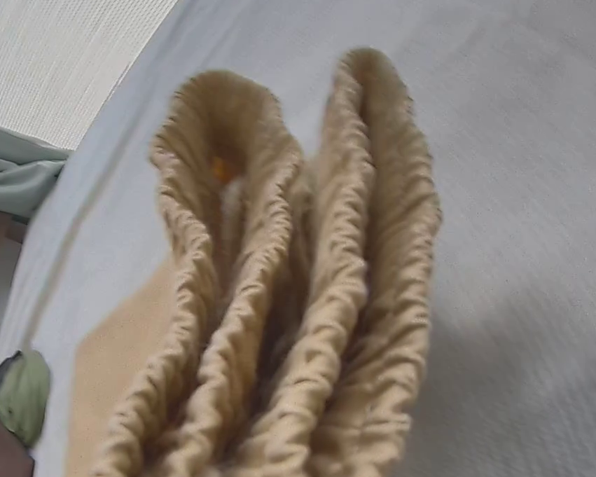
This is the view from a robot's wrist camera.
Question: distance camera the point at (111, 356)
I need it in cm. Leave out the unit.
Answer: 19.7

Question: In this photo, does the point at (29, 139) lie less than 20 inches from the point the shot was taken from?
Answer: No.

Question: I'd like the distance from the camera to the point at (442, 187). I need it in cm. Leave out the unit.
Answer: 13.8

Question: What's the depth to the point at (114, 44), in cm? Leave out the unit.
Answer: 97.4

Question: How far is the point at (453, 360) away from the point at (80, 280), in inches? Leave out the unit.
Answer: 16.6

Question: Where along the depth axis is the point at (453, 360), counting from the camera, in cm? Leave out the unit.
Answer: 10.9

